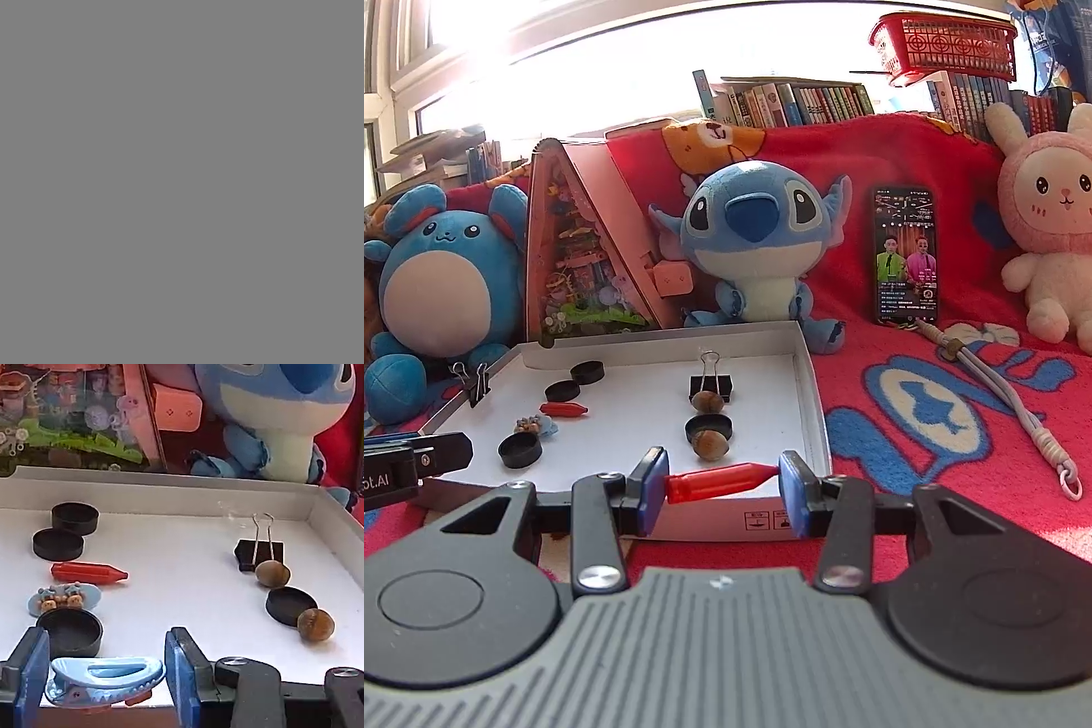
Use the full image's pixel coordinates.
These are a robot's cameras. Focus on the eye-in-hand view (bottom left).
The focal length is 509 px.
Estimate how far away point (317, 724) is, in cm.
9.0
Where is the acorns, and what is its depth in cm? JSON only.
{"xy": [315, 624], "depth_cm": 27.1}
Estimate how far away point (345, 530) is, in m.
0.361
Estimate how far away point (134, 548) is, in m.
0.349
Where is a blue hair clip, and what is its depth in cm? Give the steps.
Location: (103, 678)
Edges: (104, 658), (105, 707)
Apparent size = √((105 - 104)² + (707 - 658)²) = 49 px
True size ≈ 1.4 cm
Distance from the camera = focal length · true size / apparent size = 509 · 1.4 / 49 = 14.5 cm
